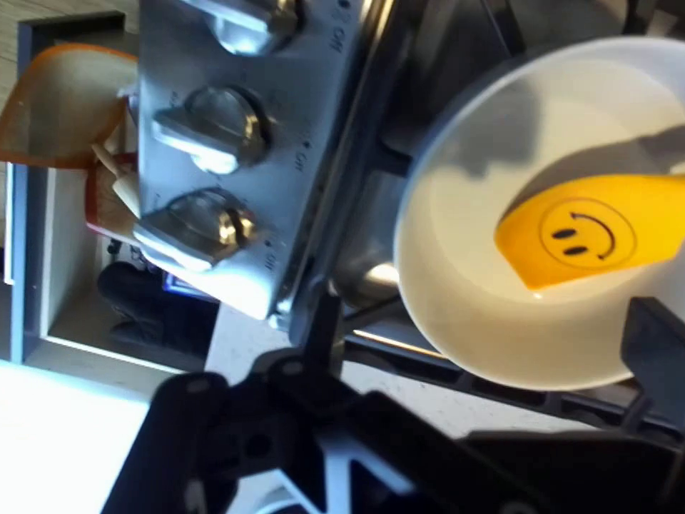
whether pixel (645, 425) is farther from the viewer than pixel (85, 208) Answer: No.
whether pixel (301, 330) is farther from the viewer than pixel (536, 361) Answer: Yes.
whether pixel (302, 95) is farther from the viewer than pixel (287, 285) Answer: No.
